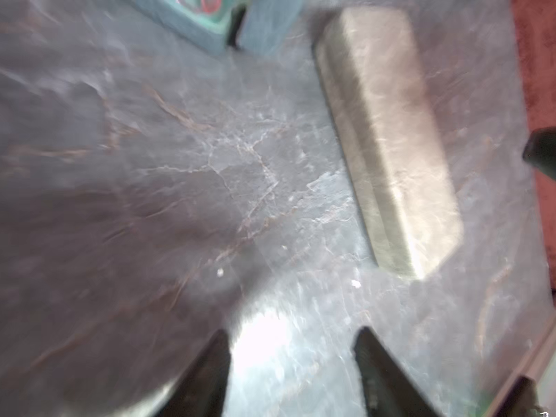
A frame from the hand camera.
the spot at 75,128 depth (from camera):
10 centimetres
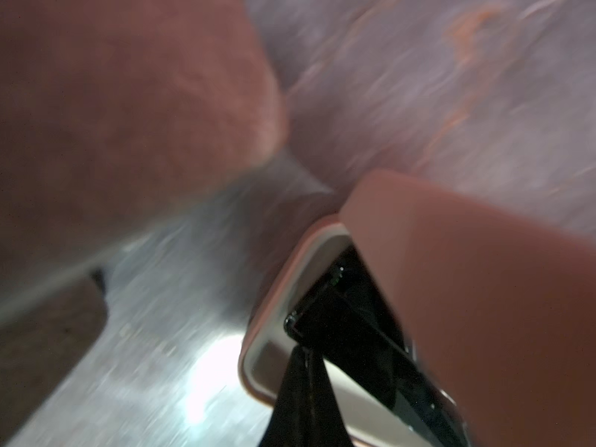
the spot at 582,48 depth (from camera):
8 centimetres
